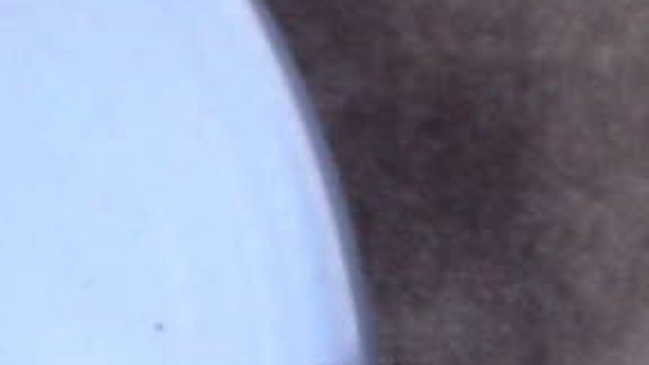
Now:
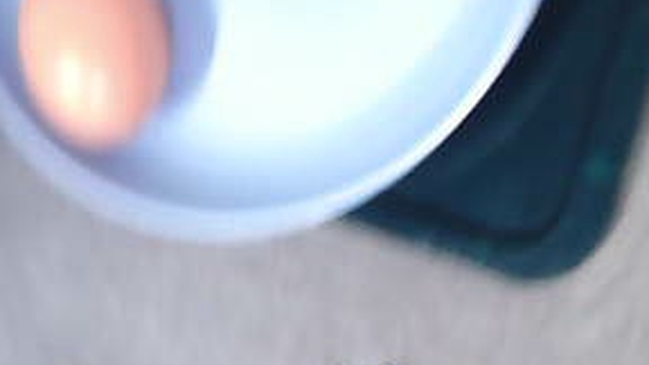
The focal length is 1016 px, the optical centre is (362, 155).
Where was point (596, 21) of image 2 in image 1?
out of view
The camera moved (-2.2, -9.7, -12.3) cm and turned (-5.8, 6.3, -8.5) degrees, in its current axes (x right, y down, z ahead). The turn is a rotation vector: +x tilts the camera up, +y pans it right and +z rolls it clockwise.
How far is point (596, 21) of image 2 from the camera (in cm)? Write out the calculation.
Match in image 1: out of view, so can't triangulate
Depth ≈ 28.0 cm
